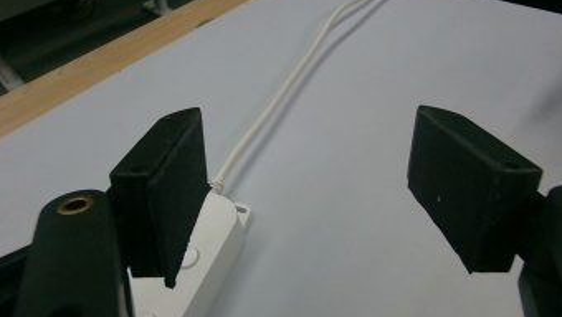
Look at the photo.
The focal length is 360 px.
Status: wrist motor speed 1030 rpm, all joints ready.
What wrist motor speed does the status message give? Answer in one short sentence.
The wrist motor speed is 1030 rpm.
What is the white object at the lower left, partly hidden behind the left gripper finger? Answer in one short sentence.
It looks like a white power strip.
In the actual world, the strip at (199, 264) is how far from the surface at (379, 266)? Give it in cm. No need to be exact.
About 12 centimeters.
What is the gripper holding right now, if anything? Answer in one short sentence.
The gripper is open and isn't holding anything.
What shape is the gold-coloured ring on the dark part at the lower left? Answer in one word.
Round
